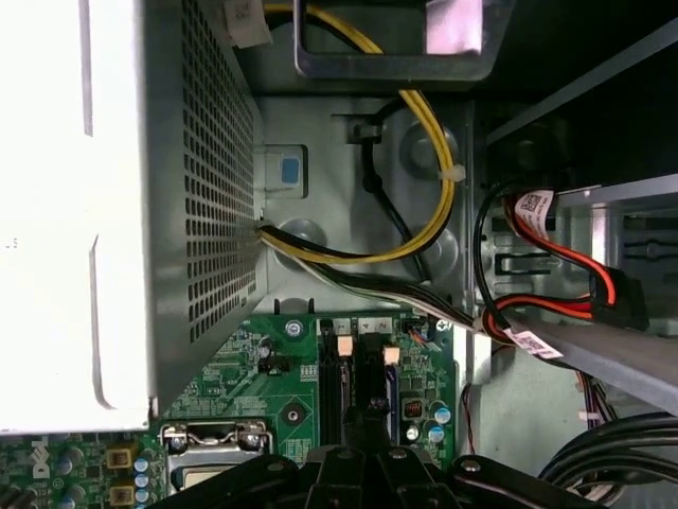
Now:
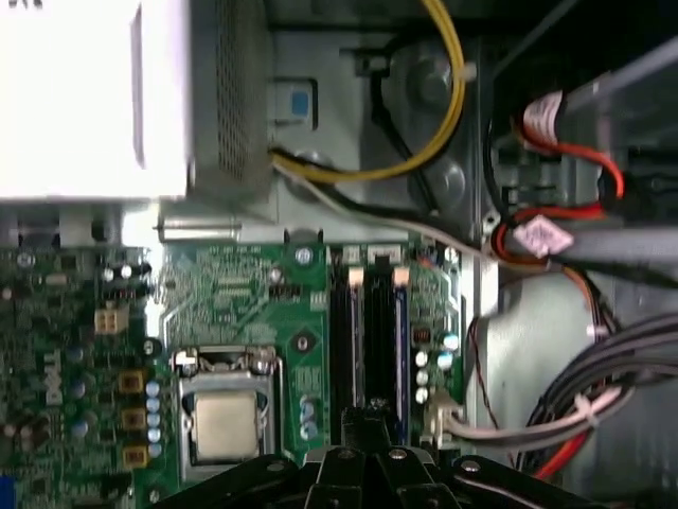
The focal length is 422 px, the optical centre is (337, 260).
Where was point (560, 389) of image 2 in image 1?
[553, 478]
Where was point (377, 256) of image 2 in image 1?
[368, 330]
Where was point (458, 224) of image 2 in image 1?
[450, 294]
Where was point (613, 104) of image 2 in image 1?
[605, 205]
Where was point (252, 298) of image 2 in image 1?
[242, 371]
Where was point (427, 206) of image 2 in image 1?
[419, 275]
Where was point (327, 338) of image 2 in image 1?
[318, 410]
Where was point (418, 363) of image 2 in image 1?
[409, 437]
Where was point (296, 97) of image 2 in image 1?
[286, 163]
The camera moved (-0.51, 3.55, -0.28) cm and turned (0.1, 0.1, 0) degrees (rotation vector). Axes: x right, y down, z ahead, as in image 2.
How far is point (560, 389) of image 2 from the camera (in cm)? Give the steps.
Match in image 1: (553, 478)
Lens distortion: small
With the camera's turn undone = (553, 478) rotated by (-0.1, -0.1, 0) degrees = (552, 479)
Disparity in y = 479 − 389 = 90 px
Pixels from centre = 479 − 260 = 219 px
Depth = (focal length × move down − pixels from centre × move ahead) / disparity = (422 × 3.55 − 219 × (-0.28)) / 90 = (1498.1 − (-61.32)) / 90 = 1559.42 / 90 = 17.3 cm
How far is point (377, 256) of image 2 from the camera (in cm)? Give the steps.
Match in image 1: (368, 330)
Lens distortion: small
With the camera's turn undone = (368, 330) rotated by (-0.1, -0.1, 0) degrees = (367, 331)
Disparity in y = 331 − 256 = 75 px
Pixels from centre = 331 − 260 = 71 px
Depth = (focal length × move down − pixels from centre × move ahead) / disparity = (422 × 3.55 − 71 × (-0.28)) / 75 = (1498.1 − (-19.88)) / 75 = 1517.98 / 75 = 20.2 cm
